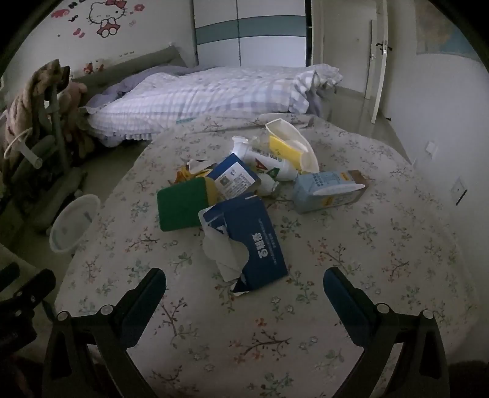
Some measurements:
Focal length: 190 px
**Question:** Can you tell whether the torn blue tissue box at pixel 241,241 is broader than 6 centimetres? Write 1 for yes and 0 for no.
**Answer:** 1

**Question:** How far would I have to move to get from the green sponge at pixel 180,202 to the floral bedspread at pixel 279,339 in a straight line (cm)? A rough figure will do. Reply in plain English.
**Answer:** As the crow flies, the green sponge at pixel 180,202 to the floral bedspread at pixel 279,339 is 19 centimetres.

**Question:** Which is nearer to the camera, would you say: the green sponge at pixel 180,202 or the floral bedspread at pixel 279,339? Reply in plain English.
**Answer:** Depth-wise, of the green sponge at pixel 180,202 and the floral bedspread at pixel 279,339, the nearer is the floral bedspread.

